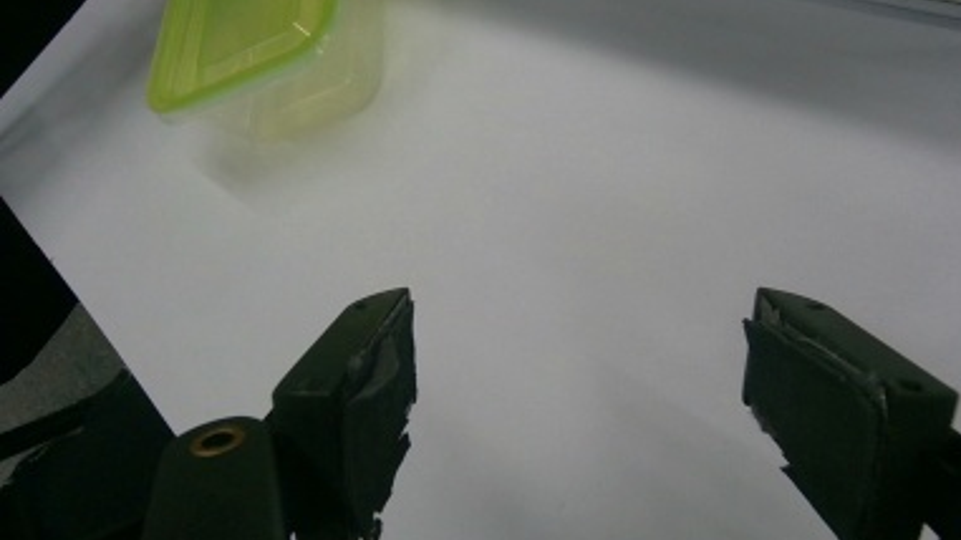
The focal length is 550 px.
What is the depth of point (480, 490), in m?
0.188
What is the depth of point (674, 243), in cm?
19.2
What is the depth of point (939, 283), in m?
0.159
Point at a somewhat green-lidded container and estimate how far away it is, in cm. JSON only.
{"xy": [268, 56], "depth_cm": 23.4}
